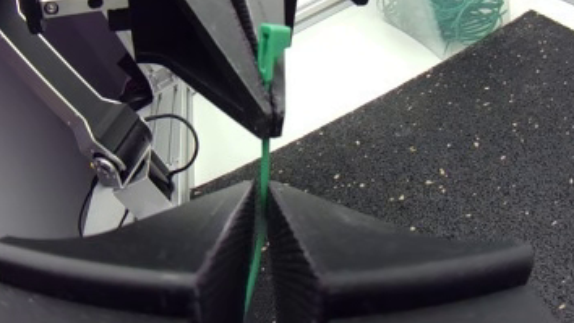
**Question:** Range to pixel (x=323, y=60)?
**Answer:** 63.2 centimetres

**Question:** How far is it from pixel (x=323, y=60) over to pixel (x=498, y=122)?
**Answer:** 34.9 centimetres

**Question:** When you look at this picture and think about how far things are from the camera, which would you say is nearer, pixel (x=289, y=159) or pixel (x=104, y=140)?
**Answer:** pixel (x=104, y=140)

